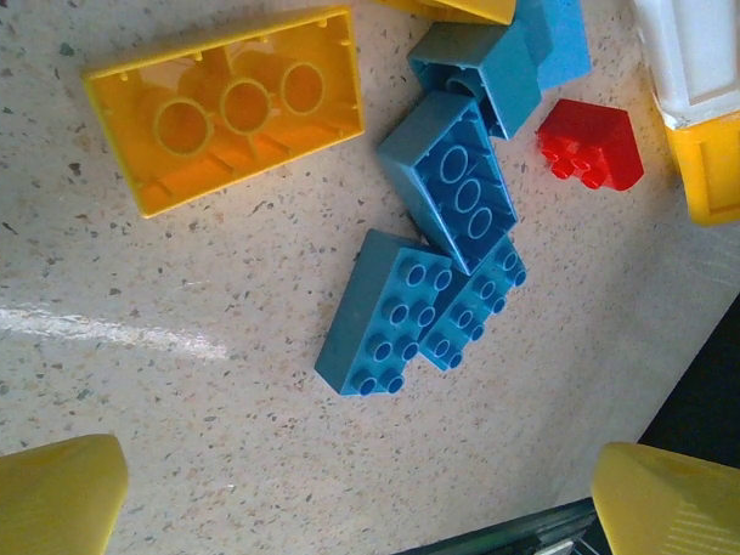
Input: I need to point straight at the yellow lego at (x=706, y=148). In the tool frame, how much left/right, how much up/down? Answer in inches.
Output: Right by 7 in / up by 1 in.
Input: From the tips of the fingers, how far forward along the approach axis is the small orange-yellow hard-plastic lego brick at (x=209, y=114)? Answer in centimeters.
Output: 5 cm.
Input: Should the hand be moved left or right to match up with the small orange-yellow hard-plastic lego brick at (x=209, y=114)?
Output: Left.
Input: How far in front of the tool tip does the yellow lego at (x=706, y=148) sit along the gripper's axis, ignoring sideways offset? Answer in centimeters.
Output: 19 cm.
